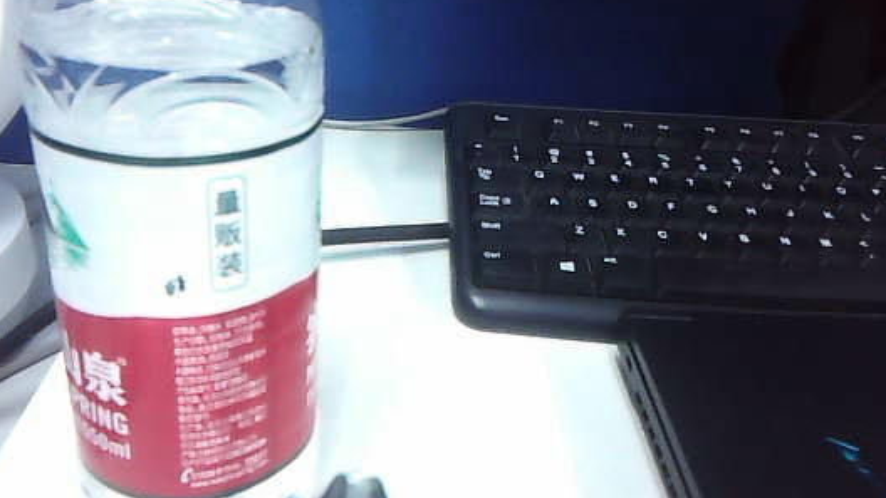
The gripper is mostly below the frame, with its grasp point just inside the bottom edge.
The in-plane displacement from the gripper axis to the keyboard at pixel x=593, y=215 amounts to 8.2cm right and 10.6cm down.
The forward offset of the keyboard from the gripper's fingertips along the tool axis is 23.7cm.
